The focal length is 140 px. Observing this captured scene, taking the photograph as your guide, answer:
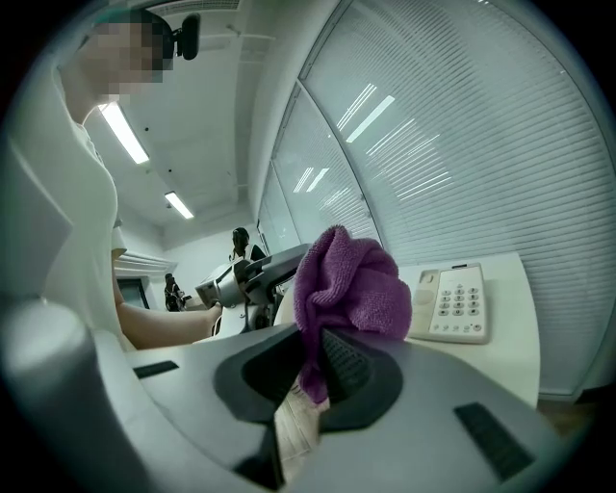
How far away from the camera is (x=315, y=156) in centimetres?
101.5

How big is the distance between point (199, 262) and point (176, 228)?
4.530 feet

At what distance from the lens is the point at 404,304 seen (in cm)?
8.9

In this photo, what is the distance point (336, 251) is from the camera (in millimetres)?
95

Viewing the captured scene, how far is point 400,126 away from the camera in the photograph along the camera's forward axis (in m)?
0.453

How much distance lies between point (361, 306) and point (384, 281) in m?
0.024

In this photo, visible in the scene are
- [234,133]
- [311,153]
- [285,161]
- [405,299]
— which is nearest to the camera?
[405,299]

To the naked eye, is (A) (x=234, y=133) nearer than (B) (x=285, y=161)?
No

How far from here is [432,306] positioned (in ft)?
0.747

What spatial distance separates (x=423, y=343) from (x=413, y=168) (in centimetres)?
63.5

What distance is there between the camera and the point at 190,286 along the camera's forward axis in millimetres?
3624

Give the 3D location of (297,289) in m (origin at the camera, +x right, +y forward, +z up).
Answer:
(-0.007, 0.096, -0.027)

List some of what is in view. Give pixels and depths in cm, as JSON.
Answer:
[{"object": "purple cloth", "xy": [350, 278], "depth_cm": 9.1}]

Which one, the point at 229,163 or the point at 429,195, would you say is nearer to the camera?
the point at 429,195

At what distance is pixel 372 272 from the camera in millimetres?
95

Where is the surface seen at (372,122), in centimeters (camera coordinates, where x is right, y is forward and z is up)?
(31.2, 55.3, 62.4)

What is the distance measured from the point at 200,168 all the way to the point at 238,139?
3.548 feet

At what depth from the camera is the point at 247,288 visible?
0.164m
